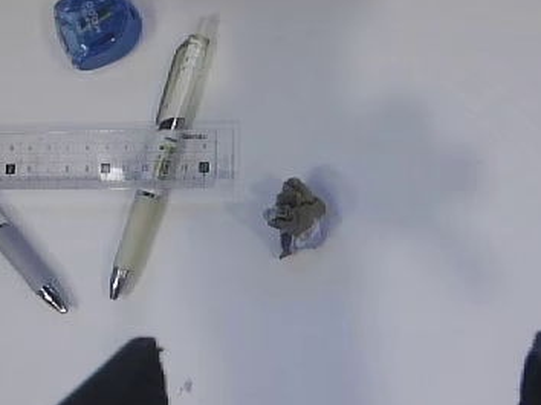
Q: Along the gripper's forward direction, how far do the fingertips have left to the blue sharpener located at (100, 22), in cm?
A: 28.5 cm
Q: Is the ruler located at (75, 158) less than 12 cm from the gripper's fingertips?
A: no
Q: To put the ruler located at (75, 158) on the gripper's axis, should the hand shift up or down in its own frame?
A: down
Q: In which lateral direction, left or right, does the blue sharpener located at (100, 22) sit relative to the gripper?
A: left
